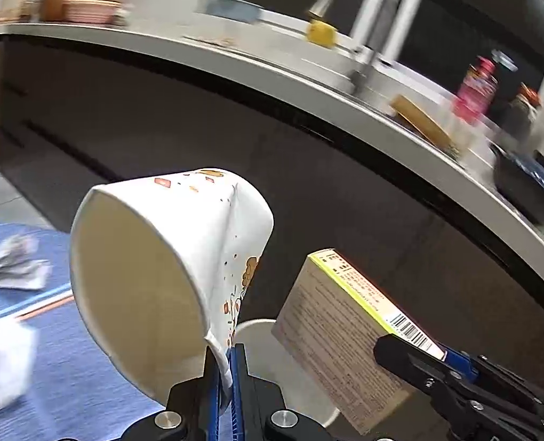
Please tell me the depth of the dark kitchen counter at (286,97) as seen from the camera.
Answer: 56.3 centimetres
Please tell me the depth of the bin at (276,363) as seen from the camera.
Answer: 54.0 centimetres
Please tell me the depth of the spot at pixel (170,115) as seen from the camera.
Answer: 69.4 centimetres
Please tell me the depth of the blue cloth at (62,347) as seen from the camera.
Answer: 23.1 centimetres
